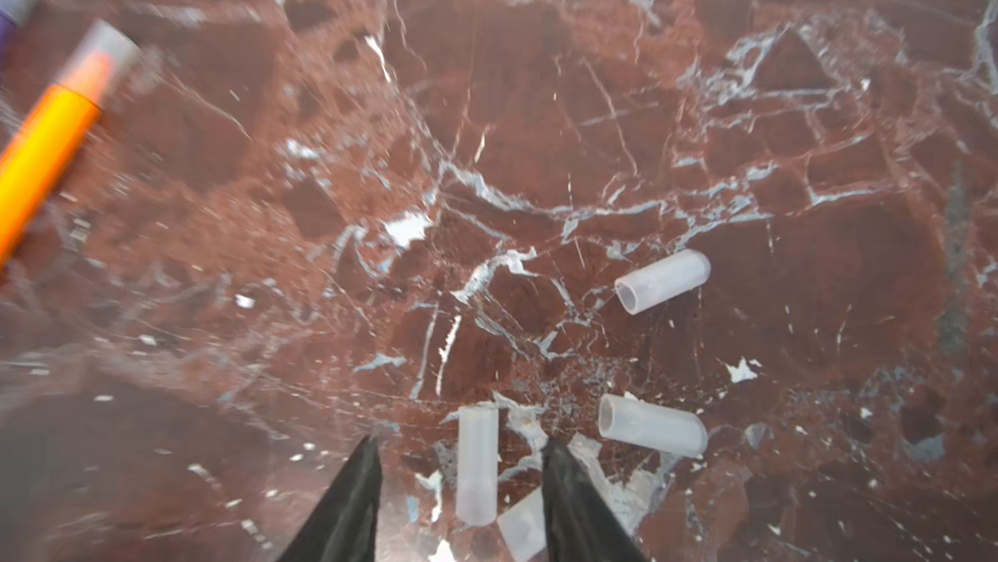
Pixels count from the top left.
Input: How far is it, along the gripper's heading, from the fingertips to the translucent pen cap at (x=104, y=55)?
Output: 5.5 in.
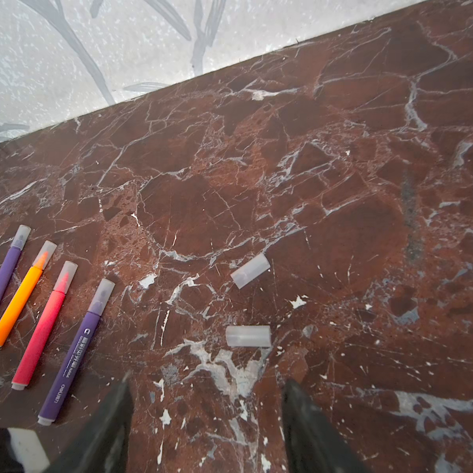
Input: How far is it, along the gripper's heading, from the fingertips to the translucent pen cap at (x=105, y=288)?
Output: 7.1 in.
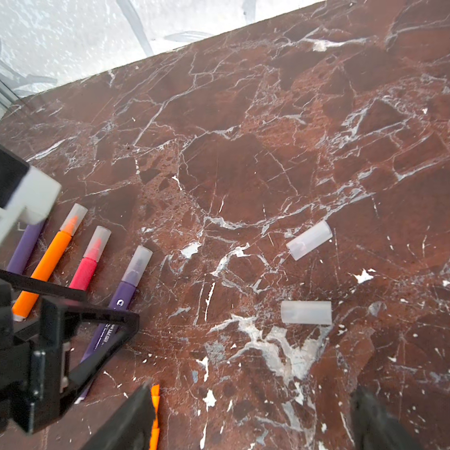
Input: How far is it, along the gripper's heading, from the fingertips to the orange pen at (x=23, y=306)?
Output: 6.5 in.
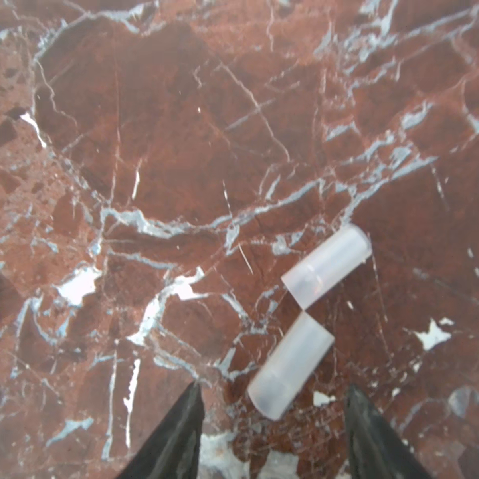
Input: How far is it, along the gripper's heading, from the fingertips to the translucent pen cap at (x=275, y=386)?
Output: 0.4 in.
